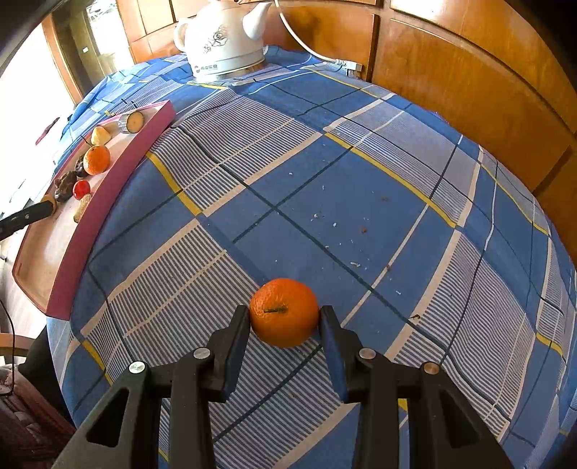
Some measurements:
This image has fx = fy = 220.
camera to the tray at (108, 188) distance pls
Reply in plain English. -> 168 millimetres.
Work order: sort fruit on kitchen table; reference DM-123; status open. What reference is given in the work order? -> Reference DM-123
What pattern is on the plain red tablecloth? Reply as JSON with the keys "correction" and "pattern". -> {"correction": "The tablecloth is mainly blue, not plain red.", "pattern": "checks and stripes"}
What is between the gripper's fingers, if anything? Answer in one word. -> Mandarin
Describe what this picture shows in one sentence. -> Two dark gripper fingers are on either side of an orange fruit on a blue checked tablecloth, with a tray of assorted items at the left and a white kettle at the back.
